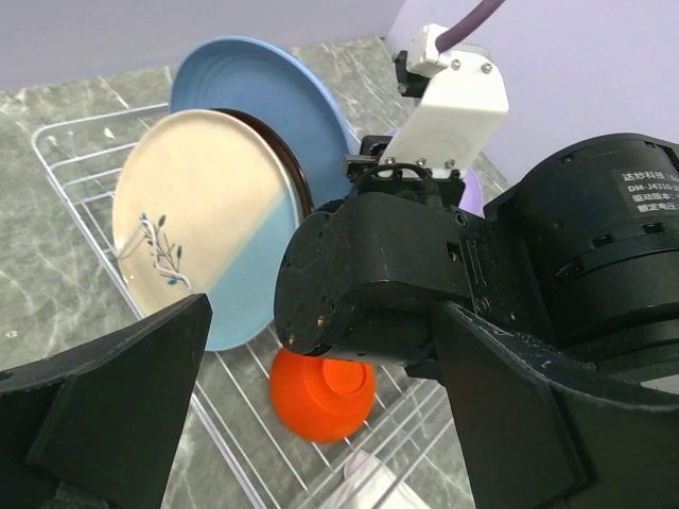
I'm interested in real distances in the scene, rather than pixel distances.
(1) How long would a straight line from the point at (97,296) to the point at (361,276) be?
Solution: 36.7 centimeters
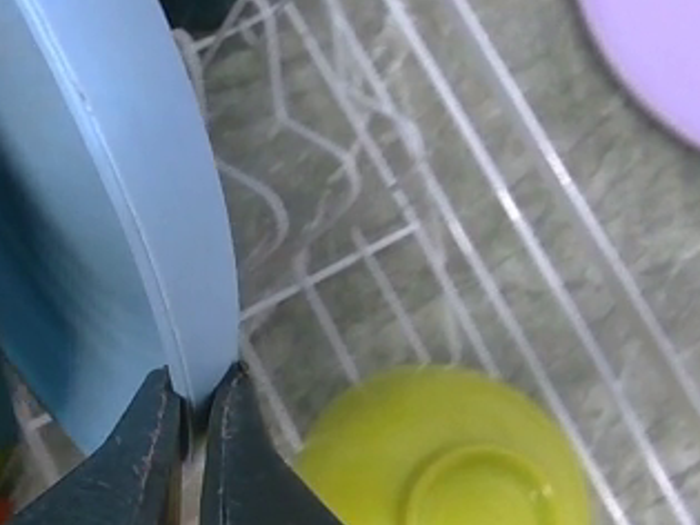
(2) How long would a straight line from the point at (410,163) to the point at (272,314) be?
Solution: 9.0 centimeters
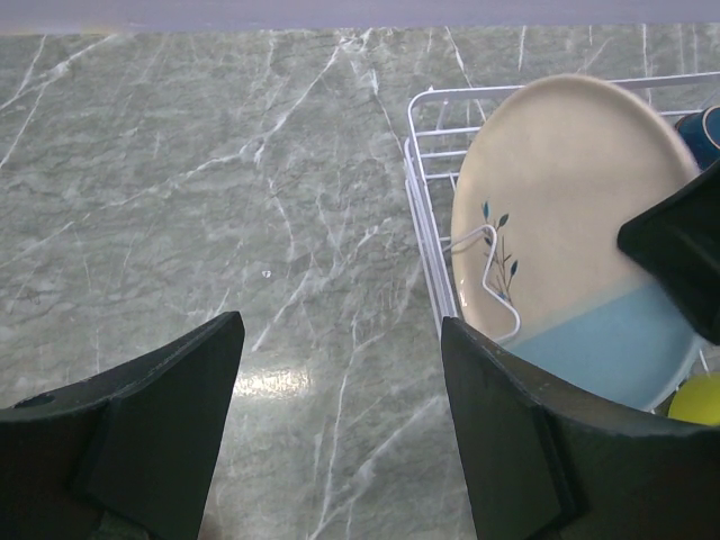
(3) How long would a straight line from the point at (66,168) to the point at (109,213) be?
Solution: 6.3 centimeters
